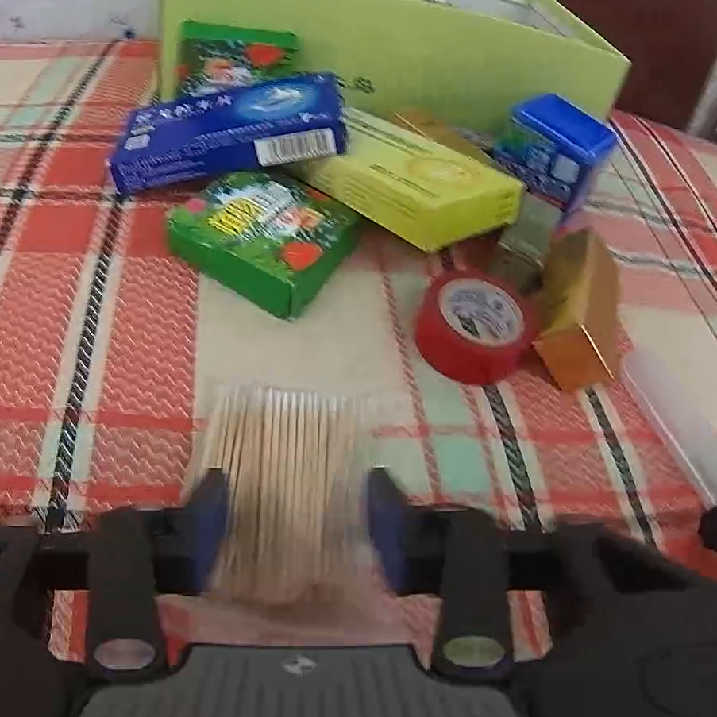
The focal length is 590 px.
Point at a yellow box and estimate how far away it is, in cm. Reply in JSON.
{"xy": [426, 193], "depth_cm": 22.8}
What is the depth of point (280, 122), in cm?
24.6
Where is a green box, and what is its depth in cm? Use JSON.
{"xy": [259, 232], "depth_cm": 23.4}
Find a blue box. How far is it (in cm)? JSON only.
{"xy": [276, 121], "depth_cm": 24.7}
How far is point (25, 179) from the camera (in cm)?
26.3
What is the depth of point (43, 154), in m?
0.279
